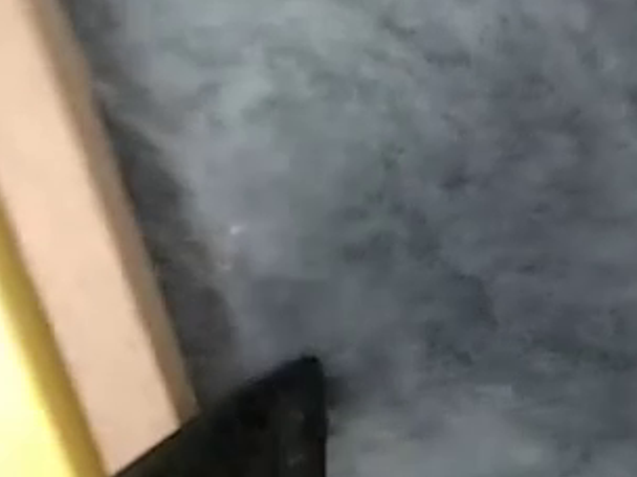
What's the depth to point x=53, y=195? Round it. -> Around 10 cm.
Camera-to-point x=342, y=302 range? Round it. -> Around 11 cm.
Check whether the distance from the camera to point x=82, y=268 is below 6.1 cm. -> No.
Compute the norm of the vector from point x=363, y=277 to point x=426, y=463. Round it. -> Around 3 cm.
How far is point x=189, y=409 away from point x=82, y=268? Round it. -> Around 2 cm.
